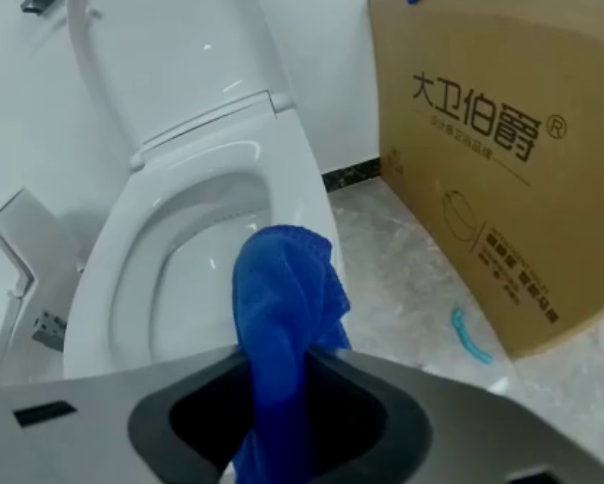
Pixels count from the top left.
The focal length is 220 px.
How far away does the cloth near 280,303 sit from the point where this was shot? Approximately 0.098 meters.
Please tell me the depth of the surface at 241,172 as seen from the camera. Approximately 0.321 meters.
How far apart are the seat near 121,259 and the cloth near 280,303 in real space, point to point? Approximately 0.284 meters.
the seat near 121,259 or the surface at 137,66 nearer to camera The seat near 121,259.
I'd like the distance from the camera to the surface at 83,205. Approximately 0.655 meters.
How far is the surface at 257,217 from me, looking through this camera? Approximately 0.453 meters.
